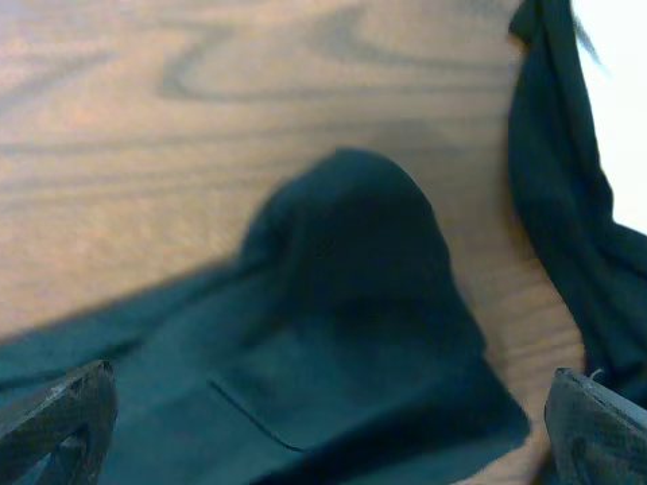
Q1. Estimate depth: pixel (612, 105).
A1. Looks like 17.2 centimeters.

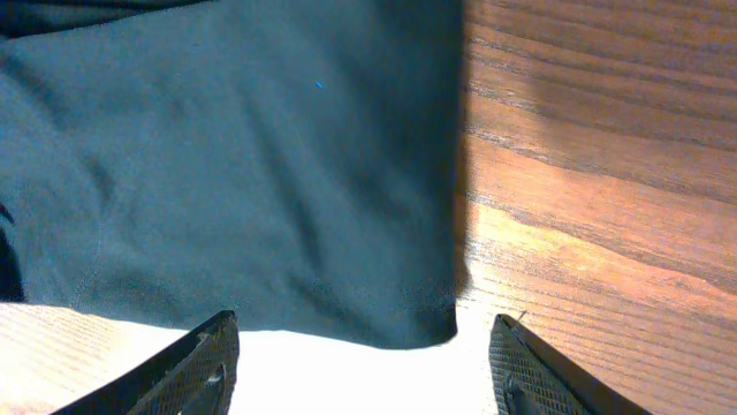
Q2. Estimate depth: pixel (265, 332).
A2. Looks like 20.1 centimeters.

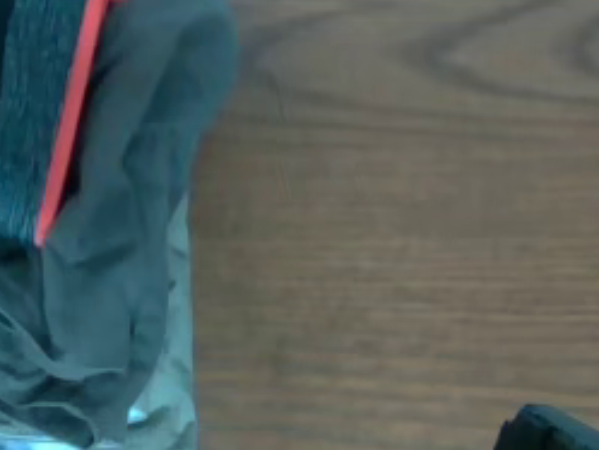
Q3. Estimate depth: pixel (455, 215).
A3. Looks like 47.2 centimeters.

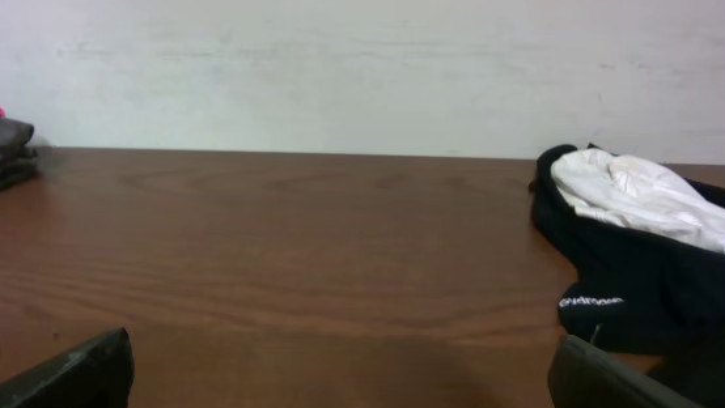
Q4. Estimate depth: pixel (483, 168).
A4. Looks like 58.5 centimeters.

